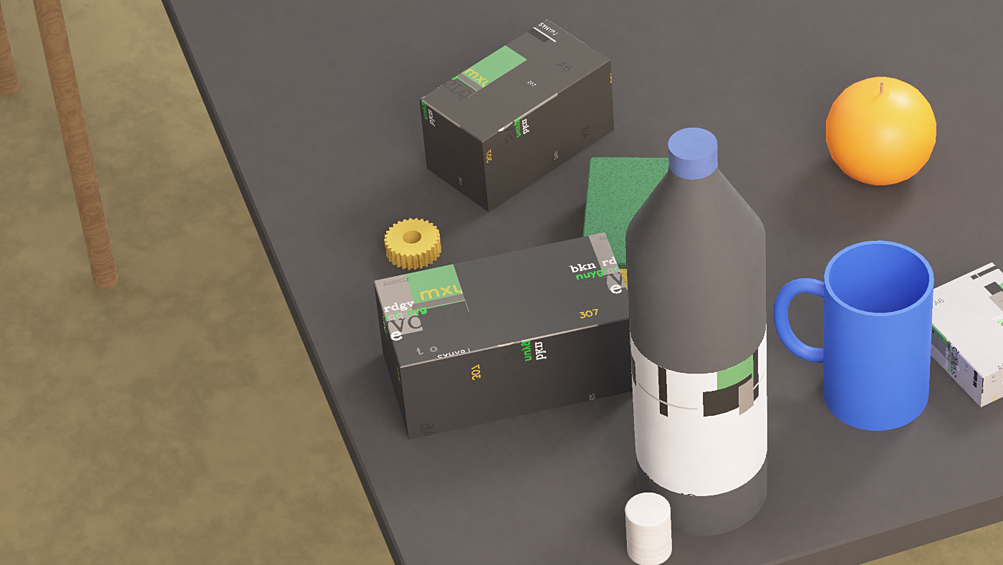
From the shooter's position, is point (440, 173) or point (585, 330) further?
point (440, 173)

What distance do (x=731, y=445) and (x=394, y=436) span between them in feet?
0.867

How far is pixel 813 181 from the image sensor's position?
7.582 feet

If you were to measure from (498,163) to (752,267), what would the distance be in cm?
41.1

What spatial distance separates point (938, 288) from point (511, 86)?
0.359 metres

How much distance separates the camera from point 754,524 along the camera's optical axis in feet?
6.791

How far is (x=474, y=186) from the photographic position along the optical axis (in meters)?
2.305

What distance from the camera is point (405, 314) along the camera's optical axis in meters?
2.132

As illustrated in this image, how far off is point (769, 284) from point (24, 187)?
1589mm

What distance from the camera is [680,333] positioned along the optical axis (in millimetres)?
1935

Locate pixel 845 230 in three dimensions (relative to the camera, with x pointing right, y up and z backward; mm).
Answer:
(253, 38, -2271)

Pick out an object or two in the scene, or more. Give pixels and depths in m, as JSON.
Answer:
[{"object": "cylinder", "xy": [648, 528], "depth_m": 2.022}, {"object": "bottle", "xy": [698, 343], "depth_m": 1.939}]

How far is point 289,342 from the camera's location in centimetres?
341.4

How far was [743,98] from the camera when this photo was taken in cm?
238.5

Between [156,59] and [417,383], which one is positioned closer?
[417,383]

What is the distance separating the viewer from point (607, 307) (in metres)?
2.125

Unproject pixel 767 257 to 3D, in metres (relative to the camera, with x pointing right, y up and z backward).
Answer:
(0.195, 0.018, -2.255)

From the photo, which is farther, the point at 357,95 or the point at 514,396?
the point at 357,95
